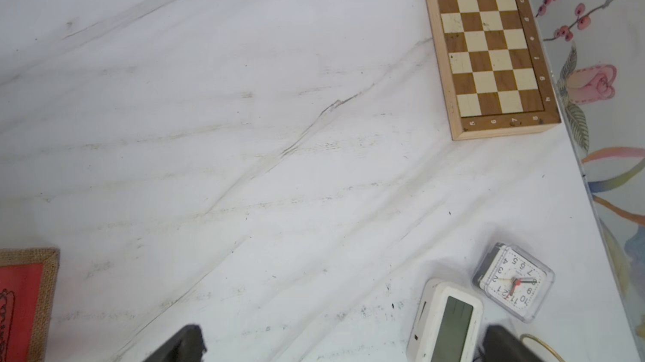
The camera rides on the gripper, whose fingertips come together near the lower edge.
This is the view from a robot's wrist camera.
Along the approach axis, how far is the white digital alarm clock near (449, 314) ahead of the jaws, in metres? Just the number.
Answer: 0.137
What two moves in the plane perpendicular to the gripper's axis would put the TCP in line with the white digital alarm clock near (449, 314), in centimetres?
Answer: 10.5 to the right, 14.9 down
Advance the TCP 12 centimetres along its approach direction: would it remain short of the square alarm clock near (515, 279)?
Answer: yes
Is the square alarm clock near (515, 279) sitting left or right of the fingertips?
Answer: right
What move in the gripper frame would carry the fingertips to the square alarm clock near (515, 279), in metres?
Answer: 0.179 to the right, 0.132 down, 0.164 forward
